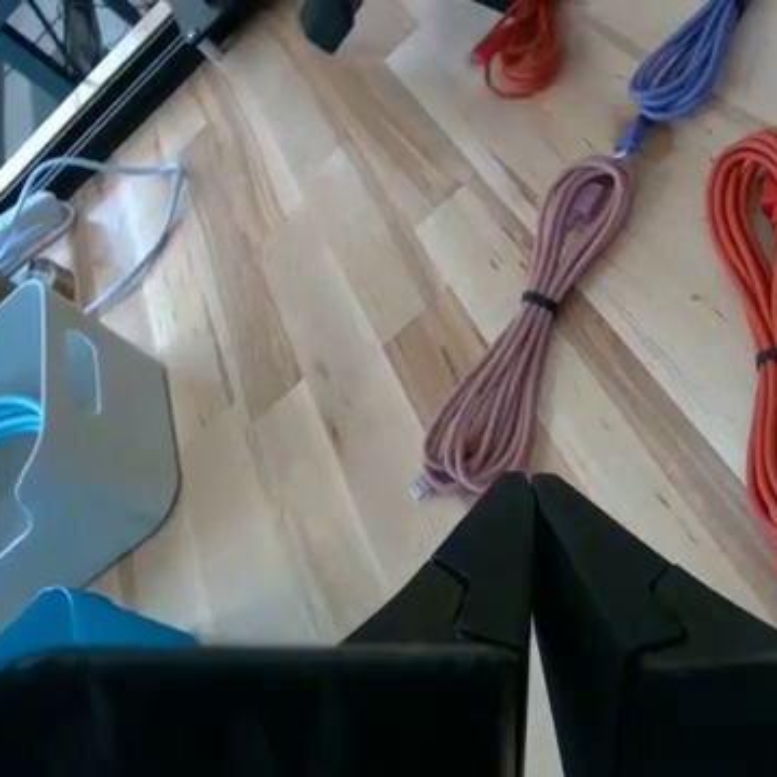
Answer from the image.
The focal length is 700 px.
Operator: Could you work out the full three-part move from my fingertips to the teal plastic bin at pixel (70, 618)?
(A) 180 millimeters left, 131 millimeters up, 143 millimeters forward (B) 180 millimeters right, 131 millimeters down, 143 millimeters forward (C) 180 millimeters left, 131 millimeters down, 143 millimeters forward (D) 180 millimeters right, 131 millimeters up, 143 millimeters forward
Robot: (C)
Operator: Which direction and how far sideways to align the fingertips with the white bin at pixel (61, 499)?
(A) 202 millimeters left (B) 202 millimeters right
Robot: (A)
Operator: How far in front of the tool tip does the white bin at pixel (61, 499) sit along the tool axis, ignoring sideways offset?
(A) 310 millimeters (B) 187 millimeters (C) 68 millimeters (D) 113 millimeters
Robot: (B)
